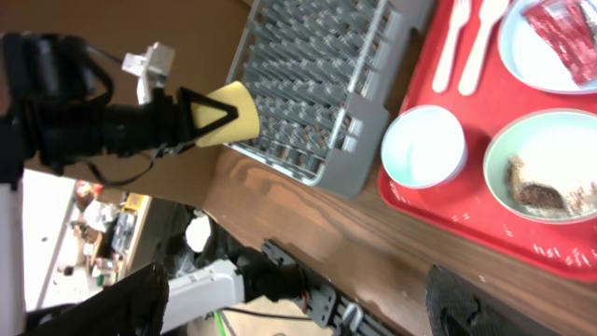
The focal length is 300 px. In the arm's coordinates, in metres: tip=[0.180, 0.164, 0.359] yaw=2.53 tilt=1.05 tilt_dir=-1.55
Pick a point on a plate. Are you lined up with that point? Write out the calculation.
Plate: pixel (532, 61)
Where the gripper would land if lowered straight down: (534, 278)
Error right in the picture ≈ 0.056 m
Error up in the picture ≈ 0.260 m
Picture right, in the arm's axes = (cos(yaw), sin(yaw)) = (cos(2.53), sin(2.53)) = (-0.819, 0.574)
Picture up, in the arm's axes = (-sin(yaw), cos(yaw)) = (-0.574, -0.819)
Move = error right × picture right + error up × picture up = 0.056 × (-0.819, 0.574) + 0.260 × (-0.574, -0.819) = (-0.195, -0.181) m
Goal = tip + move = (0.180, 0.164) + (-0.195, -0.181) = (-0.015, -0.017) m
Length of the move = √((-0.195)² + (-0.181)²) = 0.266 m
Lined up (within 0.02 m)? 0.266 ≥ 0.02, so no
